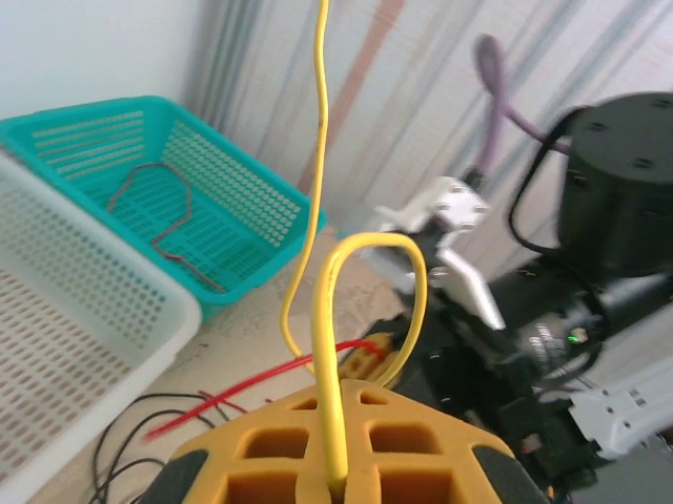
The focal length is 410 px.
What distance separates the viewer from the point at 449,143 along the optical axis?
0.70 meters

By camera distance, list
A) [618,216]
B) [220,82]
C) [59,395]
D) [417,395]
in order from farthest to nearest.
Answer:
[220,82]
[59,395]
[417,395]
[618,216]

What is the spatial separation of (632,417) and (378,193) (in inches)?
20.36

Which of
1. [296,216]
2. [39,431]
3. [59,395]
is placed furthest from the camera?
[296,216]

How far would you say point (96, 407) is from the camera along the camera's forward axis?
0.30m

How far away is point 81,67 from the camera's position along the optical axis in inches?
24.61

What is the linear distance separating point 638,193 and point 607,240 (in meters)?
0.03

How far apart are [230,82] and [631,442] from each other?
2.743ft

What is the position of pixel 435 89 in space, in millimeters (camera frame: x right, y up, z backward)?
(170, 262, -669)

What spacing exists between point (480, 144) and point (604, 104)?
0.53 metres

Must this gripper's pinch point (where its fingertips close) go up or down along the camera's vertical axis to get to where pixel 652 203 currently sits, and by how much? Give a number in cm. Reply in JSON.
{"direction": "up", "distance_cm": 5.1}

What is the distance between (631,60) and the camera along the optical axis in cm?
55.2

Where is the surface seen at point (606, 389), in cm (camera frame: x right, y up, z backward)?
(29.8, -15.2, -44.1)

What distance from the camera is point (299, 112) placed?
784 millimetres

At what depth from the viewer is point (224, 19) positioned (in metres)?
0.74

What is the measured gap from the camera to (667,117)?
16.4 centimetres

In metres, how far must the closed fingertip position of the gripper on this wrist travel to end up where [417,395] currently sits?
0.11

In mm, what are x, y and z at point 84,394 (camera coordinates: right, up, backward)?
(-241, -141, -394)

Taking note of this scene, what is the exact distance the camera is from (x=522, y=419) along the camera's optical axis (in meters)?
0.18

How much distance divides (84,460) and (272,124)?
0.64 metres

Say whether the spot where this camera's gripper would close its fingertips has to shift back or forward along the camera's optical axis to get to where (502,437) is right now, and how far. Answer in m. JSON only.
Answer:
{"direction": "forward", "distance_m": 0.087}

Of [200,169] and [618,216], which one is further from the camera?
[200,169]

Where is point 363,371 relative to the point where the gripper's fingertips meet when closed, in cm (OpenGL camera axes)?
(1.6, -3.0, -12.3)

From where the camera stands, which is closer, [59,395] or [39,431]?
[39,431]

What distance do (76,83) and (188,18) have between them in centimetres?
24.4

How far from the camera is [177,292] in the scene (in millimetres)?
402

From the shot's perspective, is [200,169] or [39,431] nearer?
[39,431]
